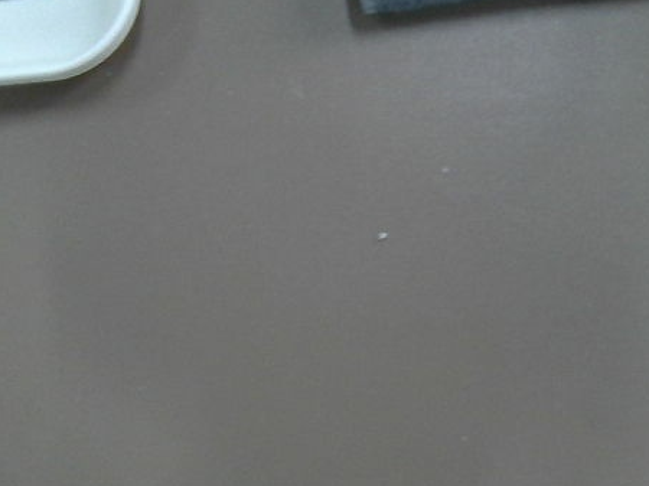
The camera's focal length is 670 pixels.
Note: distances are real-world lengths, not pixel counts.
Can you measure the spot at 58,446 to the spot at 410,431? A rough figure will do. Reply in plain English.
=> The straight-line distance between the spot at 58,446 and the spot at 410,431 is 5 in.
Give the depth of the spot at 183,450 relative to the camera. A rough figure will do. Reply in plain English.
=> The distance between the camera and the spot at 183,450 comes out to 9 in.
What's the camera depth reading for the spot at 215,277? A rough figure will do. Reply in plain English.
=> The photo places the spot at 215,277 at a depth of 9 in.
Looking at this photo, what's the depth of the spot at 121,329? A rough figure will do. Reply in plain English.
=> Seen from the camera, the spot at 121,329 lies at a depth of 9 in.
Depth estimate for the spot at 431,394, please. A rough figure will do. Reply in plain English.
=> The distance between the camera and the spot at 431,394 comes out to 9 in.
